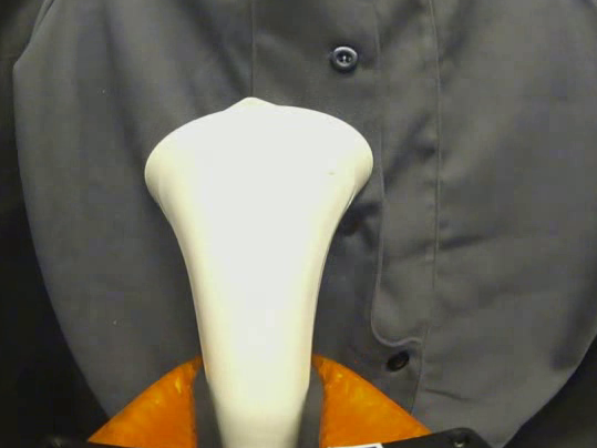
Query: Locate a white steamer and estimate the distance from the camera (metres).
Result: (257, 238), 0.125 m
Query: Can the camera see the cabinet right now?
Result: No.
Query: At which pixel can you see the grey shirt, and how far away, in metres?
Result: (403, 150), 0.180 m
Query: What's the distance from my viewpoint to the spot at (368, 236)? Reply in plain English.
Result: Looks like 0.193 m.
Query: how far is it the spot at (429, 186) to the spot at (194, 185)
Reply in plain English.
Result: Roughly 0.124 m.
